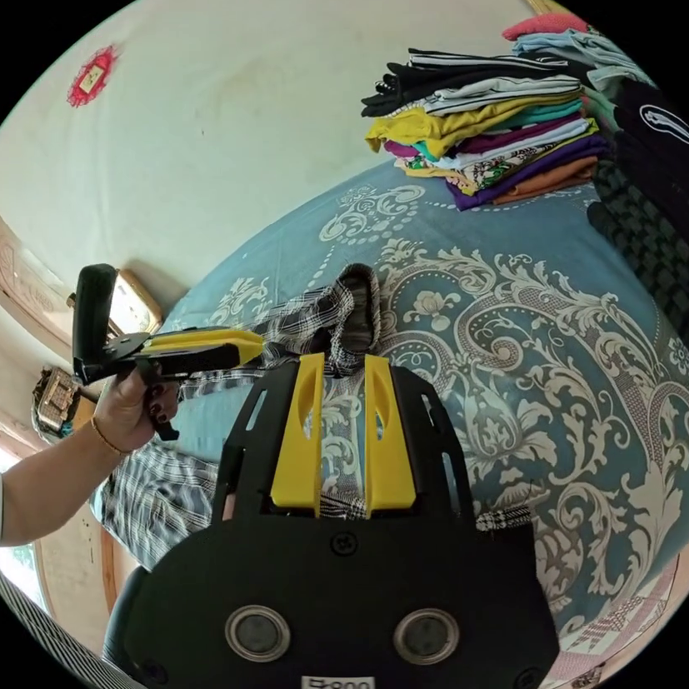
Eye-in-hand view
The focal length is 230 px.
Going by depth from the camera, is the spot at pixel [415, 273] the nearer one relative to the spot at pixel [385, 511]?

nope

